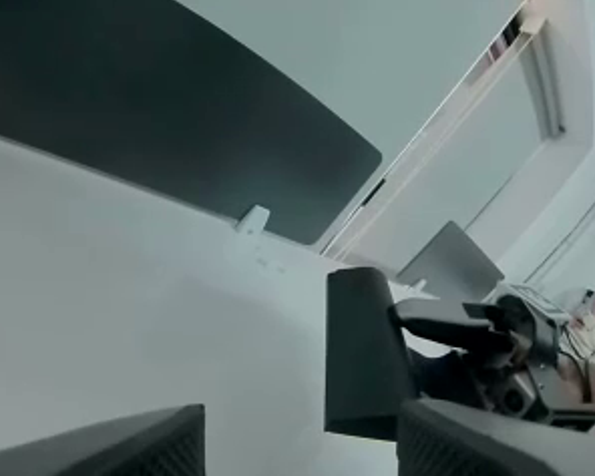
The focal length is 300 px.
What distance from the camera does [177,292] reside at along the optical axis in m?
0.320

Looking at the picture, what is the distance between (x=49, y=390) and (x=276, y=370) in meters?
0.218

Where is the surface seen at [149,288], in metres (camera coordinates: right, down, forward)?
(-0.156, 0.051, 0.299)

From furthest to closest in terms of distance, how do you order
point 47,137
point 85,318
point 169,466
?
point 47,137
point 85,318
point 169,466

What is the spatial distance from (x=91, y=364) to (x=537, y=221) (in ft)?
5.478

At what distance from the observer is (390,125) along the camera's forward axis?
2.425ft

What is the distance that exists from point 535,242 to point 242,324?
1.712m

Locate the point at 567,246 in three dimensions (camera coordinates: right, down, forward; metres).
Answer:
(1.899, 0.023, 1.692)

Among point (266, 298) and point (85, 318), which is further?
point (266, 298)

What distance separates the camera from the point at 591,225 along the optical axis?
157.3 centimetres

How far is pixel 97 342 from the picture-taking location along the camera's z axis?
0.697ft

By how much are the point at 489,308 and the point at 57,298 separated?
362 mm

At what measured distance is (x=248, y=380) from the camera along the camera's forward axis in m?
0.280

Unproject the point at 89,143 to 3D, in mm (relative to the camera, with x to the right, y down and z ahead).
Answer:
(-270, -127, 348)

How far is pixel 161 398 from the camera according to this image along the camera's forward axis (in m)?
0.210

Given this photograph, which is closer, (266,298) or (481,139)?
(266,298)

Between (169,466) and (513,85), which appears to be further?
(513,85)

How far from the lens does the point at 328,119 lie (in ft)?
1.505

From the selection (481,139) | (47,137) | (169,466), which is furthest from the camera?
(481,139)

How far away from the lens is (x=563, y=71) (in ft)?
2.680

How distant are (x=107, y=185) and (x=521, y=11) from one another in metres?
1.231

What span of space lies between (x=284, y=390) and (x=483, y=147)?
1.144 m

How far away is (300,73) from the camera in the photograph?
57.5 cm
